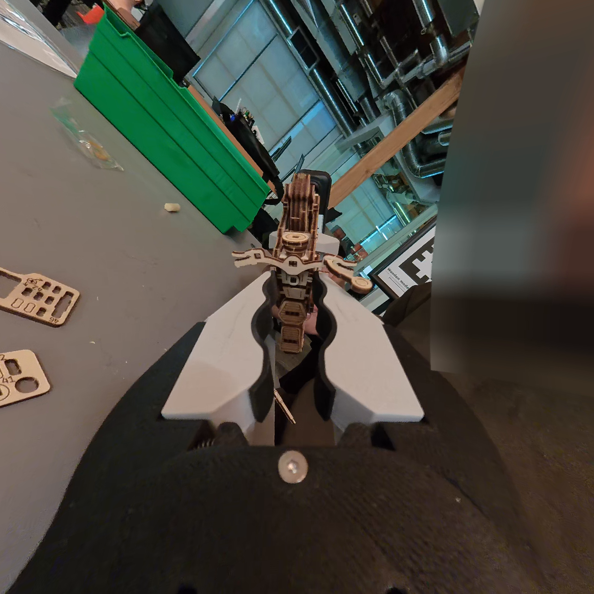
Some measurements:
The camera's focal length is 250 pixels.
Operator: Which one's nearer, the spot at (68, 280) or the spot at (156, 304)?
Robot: the spot at (68, 280)
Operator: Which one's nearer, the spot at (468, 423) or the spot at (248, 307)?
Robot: the spot at (468, 423)
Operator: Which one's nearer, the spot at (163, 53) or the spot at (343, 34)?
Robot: the spot at (163, 53)
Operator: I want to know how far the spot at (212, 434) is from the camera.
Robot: 0.063 m
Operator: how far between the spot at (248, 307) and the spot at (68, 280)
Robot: 0.127 m
